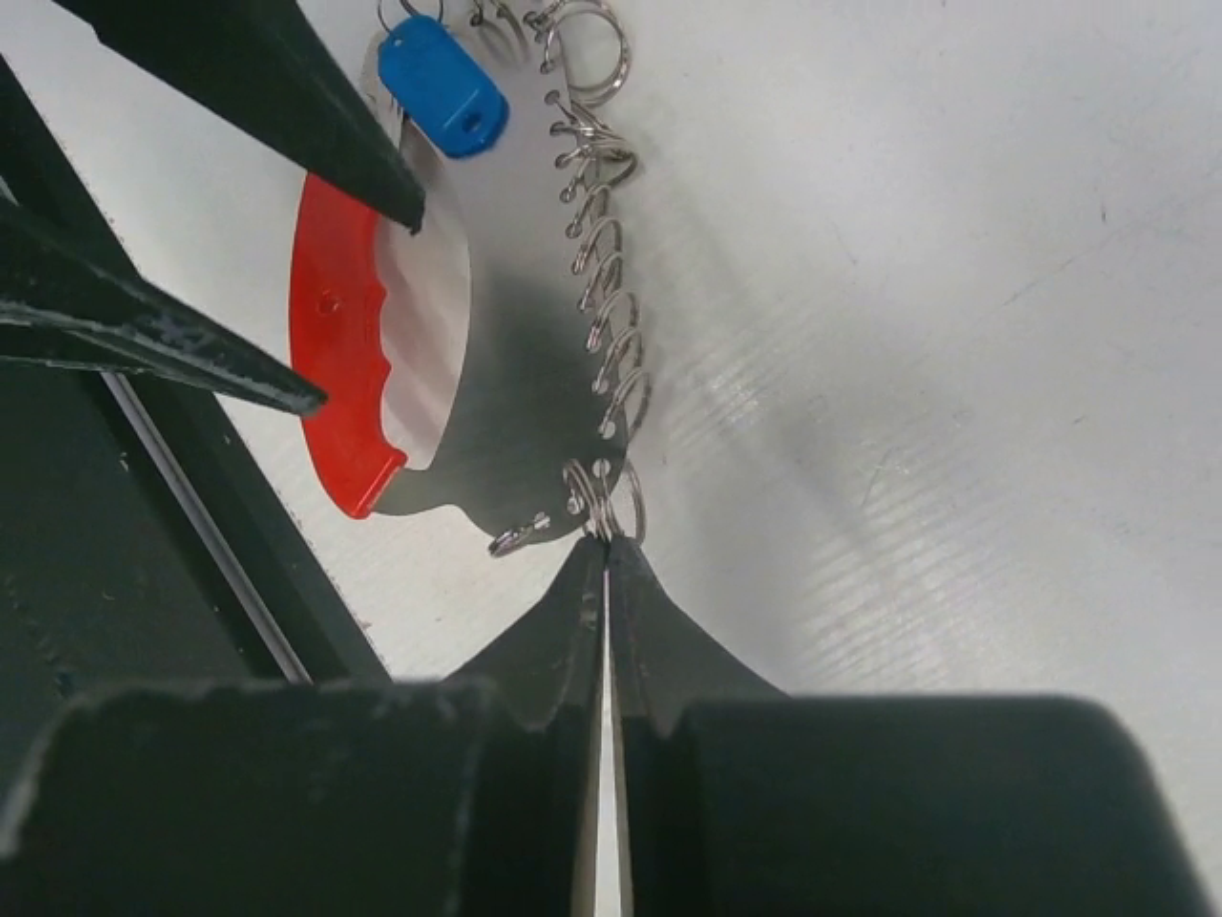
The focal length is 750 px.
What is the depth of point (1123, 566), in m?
0.178
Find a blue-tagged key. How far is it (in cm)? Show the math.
Position in the image: (443, 90)
Edges: (411, 116), (472, 61)
Size in pixels = sqrt((472 - 411)^2 + (116 - 61)^2) = 82 px
Real size ≈ 2.0 cm
Distance = focal length * real size / size in pixels = 750 * 2.0 / 82 = 18.3 cm
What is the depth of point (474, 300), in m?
0.184
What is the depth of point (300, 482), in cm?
22.3
